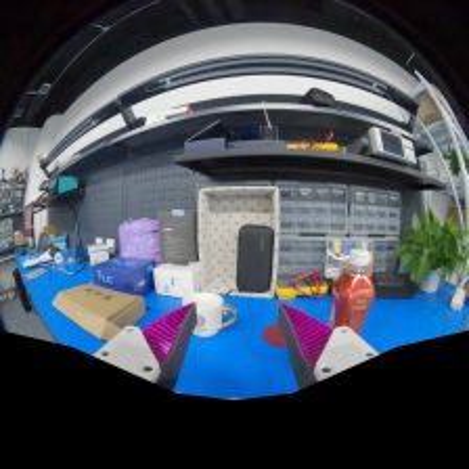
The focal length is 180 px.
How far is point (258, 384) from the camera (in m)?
0.218
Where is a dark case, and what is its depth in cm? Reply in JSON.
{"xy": [254, 256], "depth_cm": 55.7}
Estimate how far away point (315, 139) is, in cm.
70.7
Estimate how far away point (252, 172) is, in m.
0.786
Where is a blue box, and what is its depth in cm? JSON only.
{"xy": [120, 273], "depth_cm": 46.7}
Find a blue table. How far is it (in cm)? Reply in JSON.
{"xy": [241, 361], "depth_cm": 28.2}
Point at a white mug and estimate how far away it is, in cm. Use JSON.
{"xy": [208, 315], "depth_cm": 33.9}
